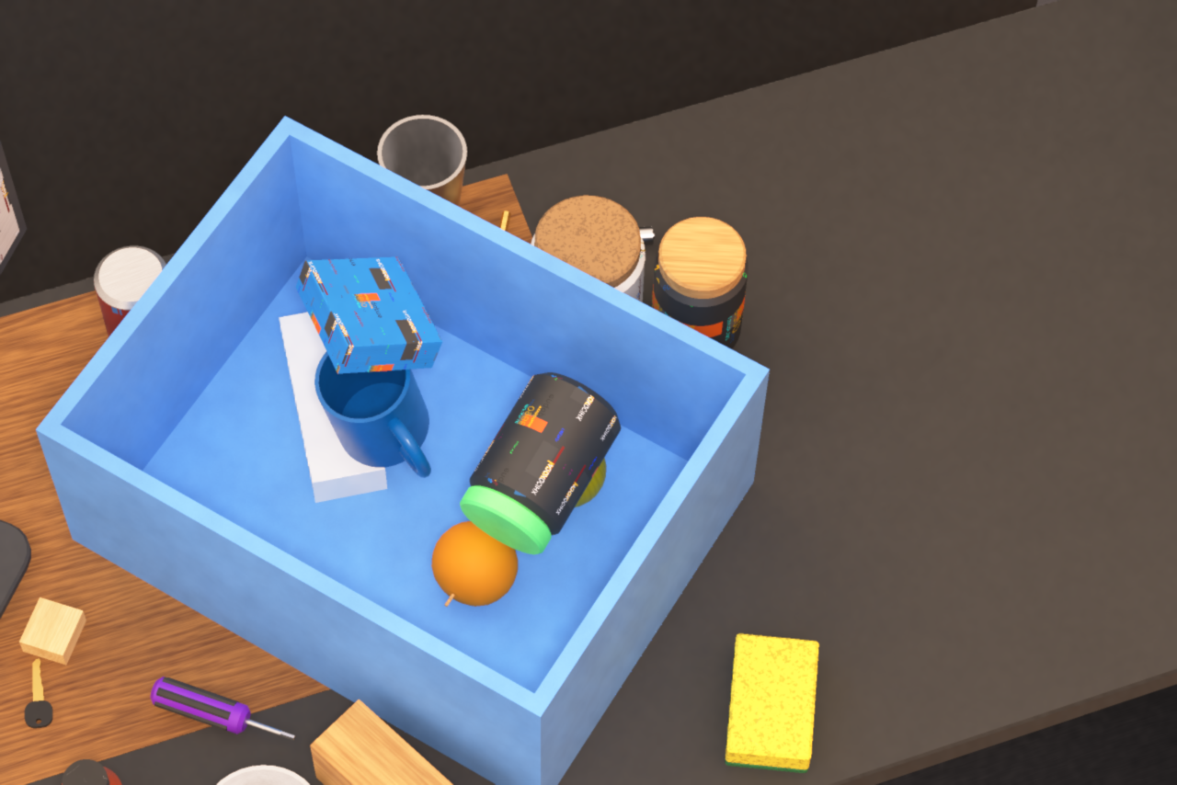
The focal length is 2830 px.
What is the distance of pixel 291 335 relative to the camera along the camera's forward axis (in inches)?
82.88

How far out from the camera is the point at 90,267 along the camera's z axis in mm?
2672

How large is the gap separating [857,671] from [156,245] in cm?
95.4

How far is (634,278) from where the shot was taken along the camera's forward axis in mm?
2084

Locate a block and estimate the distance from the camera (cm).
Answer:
(52,631), 200.8 cm

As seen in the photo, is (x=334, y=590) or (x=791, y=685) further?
(x=791, y=685)

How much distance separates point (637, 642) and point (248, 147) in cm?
80.4

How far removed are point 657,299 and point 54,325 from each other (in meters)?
0.460

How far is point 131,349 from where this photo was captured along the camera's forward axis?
1.962m

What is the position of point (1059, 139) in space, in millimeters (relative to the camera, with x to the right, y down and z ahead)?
(373, -201, 2243)

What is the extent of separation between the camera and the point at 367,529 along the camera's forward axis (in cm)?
206.6

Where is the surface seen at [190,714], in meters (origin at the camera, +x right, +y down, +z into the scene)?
(-0.278, 0.225, 1.981)

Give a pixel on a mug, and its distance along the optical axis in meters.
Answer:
[375,415], 2.063 meters

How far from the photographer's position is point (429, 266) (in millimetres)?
2074

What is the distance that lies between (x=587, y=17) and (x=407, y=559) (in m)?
0.730

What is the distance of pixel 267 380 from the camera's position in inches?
83.64

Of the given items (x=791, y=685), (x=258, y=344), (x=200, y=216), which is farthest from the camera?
(x=200, y=216)

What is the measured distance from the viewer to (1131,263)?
2.188 m

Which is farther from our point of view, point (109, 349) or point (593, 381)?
point (593, 381)
